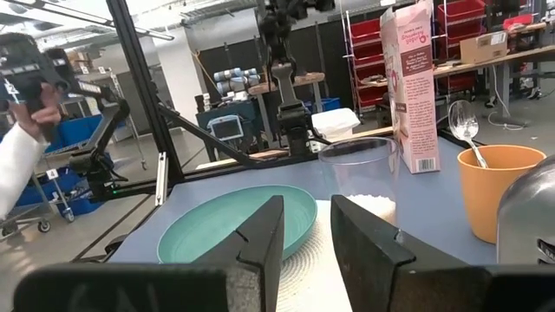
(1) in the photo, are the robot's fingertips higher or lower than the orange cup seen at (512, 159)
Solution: lower
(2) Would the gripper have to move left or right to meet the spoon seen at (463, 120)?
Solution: right
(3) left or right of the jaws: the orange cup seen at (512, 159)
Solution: right
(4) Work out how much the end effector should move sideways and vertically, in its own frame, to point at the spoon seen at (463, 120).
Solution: right: 21.9 cm, down: 2.3 cm
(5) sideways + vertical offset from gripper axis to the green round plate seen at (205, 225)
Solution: left: 14.2 cm, down: 23.1 cm
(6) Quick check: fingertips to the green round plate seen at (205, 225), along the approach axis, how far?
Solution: ~31.6 cm
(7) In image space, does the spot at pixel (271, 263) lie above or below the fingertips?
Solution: below
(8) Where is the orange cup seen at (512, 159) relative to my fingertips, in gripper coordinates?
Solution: right: 26.4 cm, down: 6.1 cm, forward: 20.4 cm
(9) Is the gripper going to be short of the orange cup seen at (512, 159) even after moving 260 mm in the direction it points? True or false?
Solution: false
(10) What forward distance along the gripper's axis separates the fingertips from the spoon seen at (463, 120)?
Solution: ~24.0 cm
